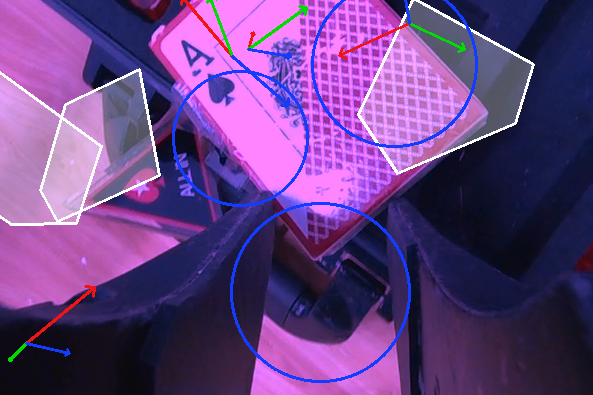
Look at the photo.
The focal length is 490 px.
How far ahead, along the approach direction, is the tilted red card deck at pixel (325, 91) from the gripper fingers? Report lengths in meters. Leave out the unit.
0.023
